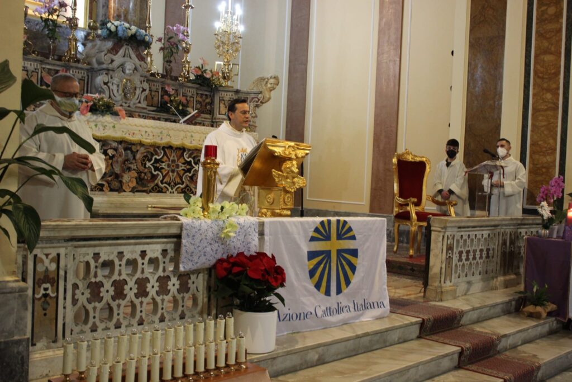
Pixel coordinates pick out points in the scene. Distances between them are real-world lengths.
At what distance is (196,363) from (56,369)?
0.69 metres

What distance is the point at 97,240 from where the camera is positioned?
2943 millimetres

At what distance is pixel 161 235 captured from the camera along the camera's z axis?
3211mm

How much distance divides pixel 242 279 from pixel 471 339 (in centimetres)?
231

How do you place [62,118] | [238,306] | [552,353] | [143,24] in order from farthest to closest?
[143,24]
[552,353]
[62,118]
[238,306]

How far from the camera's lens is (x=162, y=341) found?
3.28 m

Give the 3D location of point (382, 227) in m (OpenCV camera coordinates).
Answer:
(0.76, 0.29, 4.47)

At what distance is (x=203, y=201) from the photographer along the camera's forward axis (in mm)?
3482

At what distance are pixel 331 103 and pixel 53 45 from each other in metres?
4.78

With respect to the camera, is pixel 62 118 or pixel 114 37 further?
pixel 114 37

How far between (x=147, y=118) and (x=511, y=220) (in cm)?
447

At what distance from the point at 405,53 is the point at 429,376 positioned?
19.8 ft

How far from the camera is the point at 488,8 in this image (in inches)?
312

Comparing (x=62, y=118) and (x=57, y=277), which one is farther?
(x=62, y=118)

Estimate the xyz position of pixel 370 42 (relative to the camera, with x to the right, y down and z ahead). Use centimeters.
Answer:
(140, -248, 943)

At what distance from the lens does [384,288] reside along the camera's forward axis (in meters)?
4.48

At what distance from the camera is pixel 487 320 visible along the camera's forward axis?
5.40 meters

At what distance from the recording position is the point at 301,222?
3889 millimetres

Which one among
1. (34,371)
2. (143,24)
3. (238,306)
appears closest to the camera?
(34,371)

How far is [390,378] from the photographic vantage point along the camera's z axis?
3.64 m

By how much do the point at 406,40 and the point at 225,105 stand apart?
123 inches

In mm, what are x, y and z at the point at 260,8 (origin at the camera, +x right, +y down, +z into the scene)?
(-518, -3640, 11266)

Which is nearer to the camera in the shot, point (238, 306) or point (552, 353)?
point (238, 306)
